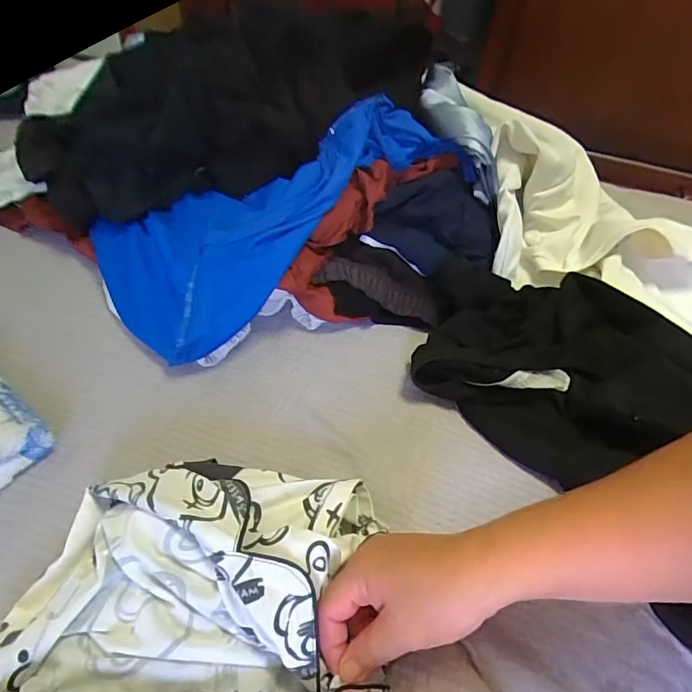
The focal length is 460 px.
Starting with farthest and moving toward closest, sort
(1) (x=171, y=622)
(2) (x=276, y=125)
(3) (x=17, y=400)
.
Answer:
(2) (x=276, y=125)
(3) (x=17, y=400)
(1) (x=171, y=622)

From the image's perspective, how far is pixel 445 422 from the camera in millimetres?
449

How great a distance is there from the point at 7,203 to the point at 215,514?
1.658 ft

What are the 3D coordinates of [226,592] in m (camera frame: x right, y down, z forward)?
(-0.074, 0.153, 0.283)

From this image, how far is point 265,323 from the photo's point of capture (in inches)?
20.32

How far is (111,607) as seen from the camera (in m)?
0.289

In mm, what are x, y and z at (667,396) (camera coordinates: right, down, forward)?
(315, 49, 447)

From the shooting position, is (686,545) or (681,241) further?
(681,241)

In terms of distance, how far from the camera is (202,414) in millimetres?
428

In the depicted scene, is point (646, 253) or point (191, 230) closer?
point (191, 230)

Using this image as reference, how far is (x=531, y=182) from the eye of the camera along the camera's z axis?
57.3cm

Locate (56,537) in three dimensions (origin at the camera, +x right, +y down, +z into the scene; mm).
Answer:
(-220, 146, 348)

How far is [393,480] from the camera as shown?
40.2 cm

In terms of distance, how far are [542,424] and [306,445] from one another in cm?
22.4

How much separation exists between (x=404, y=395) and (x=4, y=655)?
35.1 cm

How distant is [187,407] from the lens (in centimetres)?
43.3

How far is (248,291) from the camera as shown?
1.458ft

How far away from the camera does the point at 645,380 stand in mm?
464

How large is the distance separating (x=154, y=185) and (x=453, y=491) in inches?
18.13

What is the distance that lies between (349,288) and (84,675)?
1.240ft

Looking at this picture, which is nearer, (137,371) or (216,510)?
(216,510)

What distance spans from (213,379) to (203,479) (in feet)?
0.479

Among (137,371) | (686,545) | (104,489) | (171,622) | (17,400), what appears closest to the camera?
(686,545)
